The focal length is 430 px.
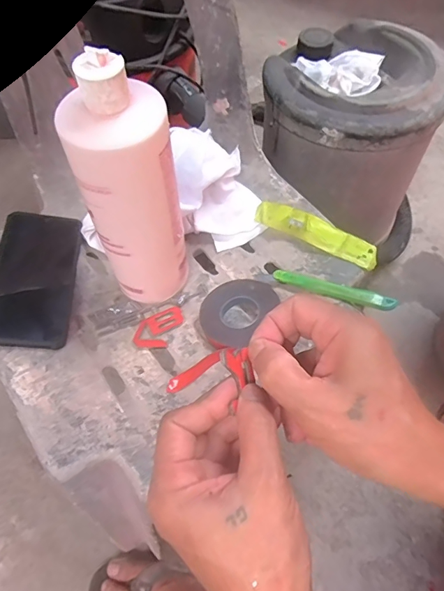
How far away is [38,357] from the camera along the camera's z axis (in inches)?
16.25

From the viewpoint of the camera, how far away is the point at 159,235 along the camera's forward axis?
384 millimetres

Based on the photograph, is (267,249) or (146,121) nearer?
(146,121)

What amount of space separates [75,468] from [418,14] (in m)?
1.658

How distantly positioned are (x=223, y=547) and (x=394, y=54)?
74.6 cm

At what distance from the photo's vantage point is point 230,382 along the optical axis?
0.869 feet

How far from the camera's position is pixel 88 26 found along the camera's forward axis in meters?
0.655

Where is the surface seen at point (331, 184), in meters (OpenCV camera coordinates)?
(0.181, -0.185, 0.716)

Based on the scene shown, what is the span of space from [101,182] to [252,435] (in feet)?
0.678

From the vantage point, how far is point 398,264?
91.9 cm

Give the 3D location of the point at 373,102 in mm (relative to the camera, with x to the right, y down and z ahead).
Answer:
(218, -279, 621)

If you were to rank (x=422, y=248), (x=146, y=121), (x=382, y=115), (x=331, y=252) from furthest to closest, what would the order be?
(x=422, y=248), (x=382, y=115), (x=331, y=252), (x=146, y=121)

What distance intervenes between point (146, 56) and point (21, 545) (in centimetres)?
80.3

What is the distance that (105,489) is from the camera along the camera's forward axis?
424 millimetres

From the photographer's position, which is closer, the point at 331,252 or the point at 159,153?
the point at 159,153

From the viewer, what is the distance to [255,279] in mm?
471

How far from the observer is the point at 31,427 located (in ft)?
1.224

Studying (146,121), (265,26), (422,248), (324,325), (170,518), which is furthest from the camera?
(265,26)

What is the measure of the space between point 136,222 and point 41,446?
0.673 feet

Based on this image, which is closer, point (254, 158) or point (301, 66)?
point (254, 158)

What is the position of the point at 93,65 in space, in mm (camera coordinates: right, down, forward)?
(-82, -146, 274)

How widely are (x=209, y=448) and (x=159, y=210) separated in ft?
0.634

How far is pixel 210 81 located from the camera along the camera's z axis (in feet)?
1.650
